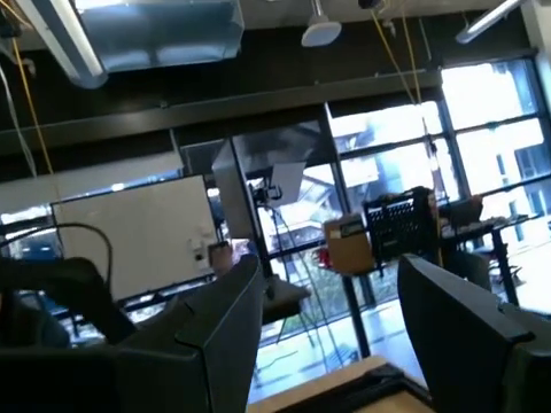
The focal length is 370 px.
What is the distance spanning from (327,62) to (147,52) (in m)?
1.833

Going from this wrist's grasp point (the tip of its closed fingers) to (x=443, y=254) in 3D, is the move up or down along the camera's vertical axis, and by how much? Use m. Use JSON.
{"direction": "down", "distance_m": 0.312}

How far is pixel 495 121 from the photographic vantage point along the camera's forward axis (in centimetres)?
447.4

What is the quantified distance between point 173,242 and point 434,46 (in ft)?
12.037

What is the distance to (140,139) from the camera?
3.426 meters

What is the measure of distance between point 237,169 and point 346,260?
146.4 centimetres

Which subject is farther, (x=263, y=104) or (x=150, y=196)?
(x=263, y=104)

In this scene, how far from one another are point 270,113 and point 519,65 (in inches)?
135.60

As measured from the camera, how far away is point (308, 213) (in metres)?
3.721

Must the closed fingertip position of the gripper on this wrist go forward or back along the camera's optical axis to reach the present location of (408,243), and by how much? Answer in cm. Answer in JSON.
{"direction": "forward", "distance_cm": 227.6}

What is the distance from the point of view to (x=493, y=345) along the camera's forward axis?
0.199 ft

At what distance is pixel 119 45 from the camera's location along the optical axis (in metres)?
2.866

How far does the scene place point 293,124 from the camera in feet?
12.396

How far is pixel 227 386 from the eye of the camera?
0.071 metres

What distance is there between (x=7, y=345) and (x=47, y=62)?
284.8 centimetres

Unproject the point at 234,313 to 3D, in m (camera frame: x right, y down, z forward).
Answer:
(-0.008, 0.021, 0.073)

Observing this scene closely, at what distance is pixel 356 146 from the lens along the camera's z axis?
3958 millimetres

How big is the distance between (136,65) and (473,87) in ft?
12.678

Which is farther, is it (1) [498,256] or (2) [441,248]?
(1) [498,256]

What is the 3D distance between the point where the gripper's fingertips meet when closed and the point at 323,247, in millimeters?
2612

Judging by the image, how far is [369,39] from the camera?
4068 mm

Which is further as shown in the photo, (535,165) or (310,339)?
(535,165)

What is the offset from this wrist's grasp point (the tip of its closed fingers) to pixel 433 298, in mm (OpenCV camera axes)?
(17, 2, -27)

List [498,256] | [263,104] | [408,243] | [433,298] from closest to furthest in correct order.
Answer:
[433,298] → [408,243] → [498,256] → [263,104]

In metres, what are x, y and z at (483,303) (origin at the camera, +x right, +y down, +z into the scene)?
(0.042, 0.019, 0.071)

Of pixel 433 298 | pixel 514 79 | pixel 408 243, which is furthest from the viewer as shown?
pixel 514 79

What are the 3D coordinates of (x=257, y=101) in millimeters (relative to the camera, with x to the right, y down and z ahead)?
(-168, -1031, 3670)
